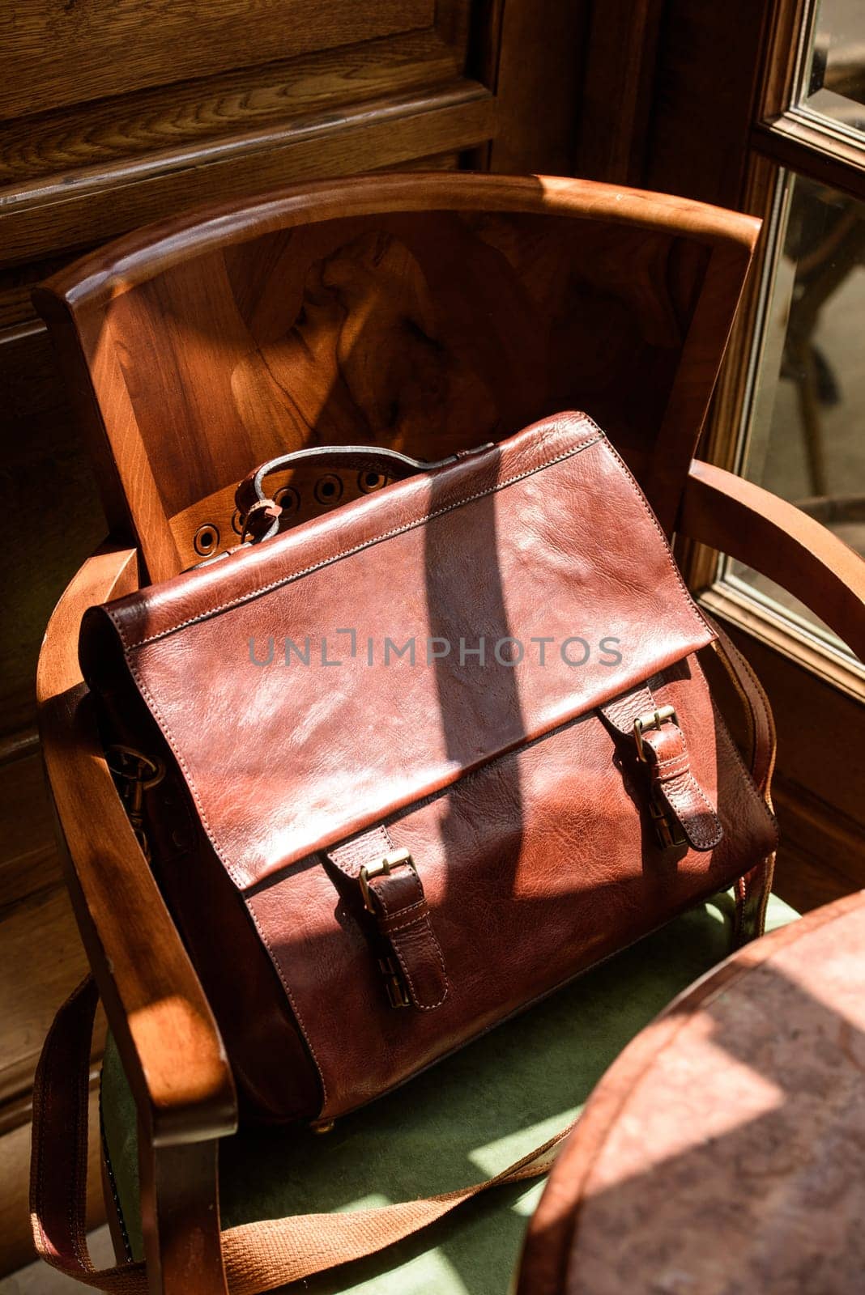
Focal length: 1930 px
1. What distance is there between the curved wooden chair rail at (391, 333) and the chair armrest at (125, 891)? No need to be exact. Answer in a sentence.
The curved wooden chair rail at (391, 333) and the chair armrest at (125, 891) sit about 0.5m from each other.
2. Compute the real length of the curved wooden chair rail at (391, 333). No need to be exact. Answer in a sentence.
End to end, the curved wooden chair rail at (391, 333) spans about 0.5m.
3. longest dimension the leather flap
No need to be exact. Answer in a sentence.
A ruler laid along the leather flap would read about 0.3m.
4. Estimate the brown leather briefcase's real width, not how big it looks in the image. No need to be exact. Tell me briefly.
Edge to edge, the brown leather briefcase spans 0.4m.
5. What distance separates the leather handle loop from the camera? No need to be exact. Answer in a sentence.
Along the camera's viewing axis, the leather handle loop is 1.3m out.
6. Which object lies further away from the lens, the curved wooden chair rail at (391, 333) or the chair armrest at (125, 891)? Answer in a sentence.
Checking the curved wooden chair rail at (391, 333) against the chair armrest at (125, 891), the farther from the camera turns out to be the curved wooden chair rail.
